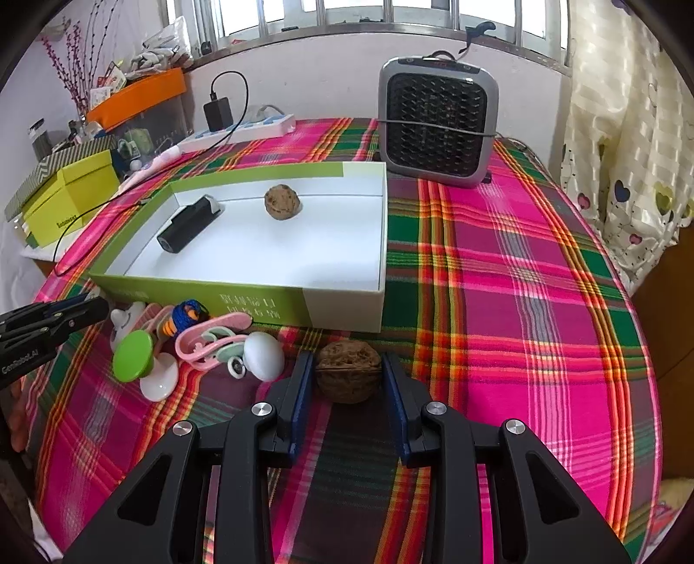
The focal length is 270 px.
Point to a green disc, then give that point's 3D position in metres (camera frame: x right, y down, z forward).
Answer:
[132,355], at (-0.118, 0.036, 0.110)

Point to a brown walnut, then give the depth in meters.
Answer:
(348,375), 0.106 meters

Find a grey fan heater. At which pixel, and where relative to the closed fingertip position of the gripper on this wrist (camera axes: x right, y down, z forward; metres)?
(438, 121), offset (0.085, -0.192, 0.070)

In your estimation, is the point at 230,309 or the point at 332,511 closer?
the point at 332,511

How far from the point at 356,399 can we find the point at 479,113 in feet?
0.801

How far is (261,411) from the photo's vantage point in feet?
0.253

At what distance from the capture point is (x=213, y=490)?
0.291 ft

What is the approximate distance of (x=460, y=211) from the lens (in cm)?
21.7

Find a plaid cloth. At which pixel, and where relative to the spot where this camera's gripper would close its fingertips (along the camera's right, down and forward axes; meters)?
(520,282), offset (0.126, -0.043, 0.034)

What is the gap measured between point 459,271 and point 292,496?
16.9 cm

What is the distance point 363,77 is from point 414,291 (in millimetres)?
525

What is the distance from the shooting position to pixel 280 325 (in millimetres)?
151

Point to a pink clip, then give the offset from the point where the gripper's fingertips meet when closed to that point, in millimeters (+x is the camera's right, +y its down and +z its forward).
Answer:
[212,336], offset (-75, -11, 6)

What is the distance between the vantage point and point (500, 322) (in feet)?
0.473

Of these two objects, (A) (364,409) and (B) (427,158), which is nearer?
(A) (364,409)

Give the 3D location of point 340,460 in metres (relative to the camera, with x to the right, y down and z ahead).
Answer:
(-0.002, 0.078, 0.105)

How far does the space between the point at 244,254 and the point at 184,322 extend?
0.078m

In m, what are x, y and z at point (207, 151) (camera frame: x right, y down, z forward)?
(-0.258, -0.262, 0.405)

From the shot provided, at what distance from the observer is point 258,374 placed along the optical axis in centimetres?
11.7

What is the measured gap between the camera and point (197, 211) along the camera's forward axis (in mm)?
216

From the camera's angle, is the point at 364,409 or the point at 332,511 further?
the point at 364,409

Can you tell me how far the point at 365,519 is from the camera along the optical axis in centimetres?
8.5
